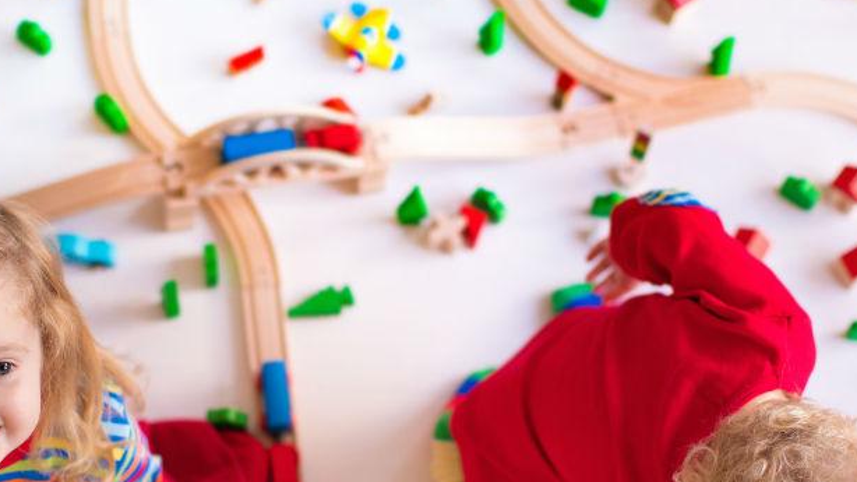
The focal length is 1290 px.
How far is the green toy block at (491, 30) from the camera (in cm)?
141.5
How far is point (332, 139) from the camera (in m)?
1.26
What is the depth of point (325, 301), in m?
1.31
